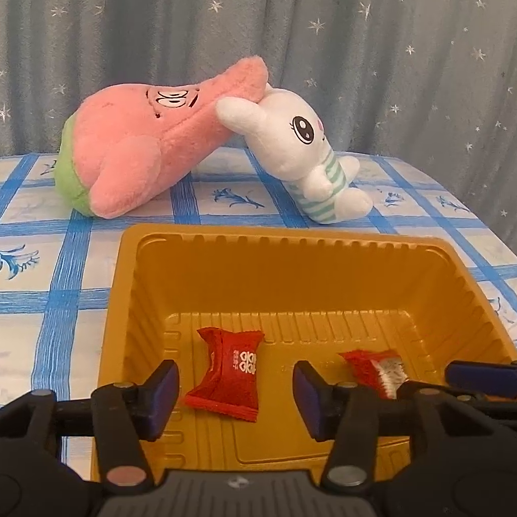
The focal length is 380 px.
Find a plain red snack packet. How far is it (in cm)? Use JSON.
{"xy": [226, 391], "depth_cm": 22.9}
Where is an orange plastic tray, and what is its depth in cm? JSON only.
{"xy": [321, 293], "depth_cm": 30.0}
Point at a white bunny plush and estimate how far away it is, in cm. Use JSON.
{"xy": [282, 129], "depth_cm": 33.2}
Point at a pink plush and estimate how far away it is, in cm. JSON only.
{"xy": [130, 140], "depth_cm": 32.1}
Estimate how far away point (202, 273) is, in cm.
27.6
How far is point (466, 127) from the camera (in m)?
0.664
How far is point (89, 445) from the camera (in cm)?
20.4
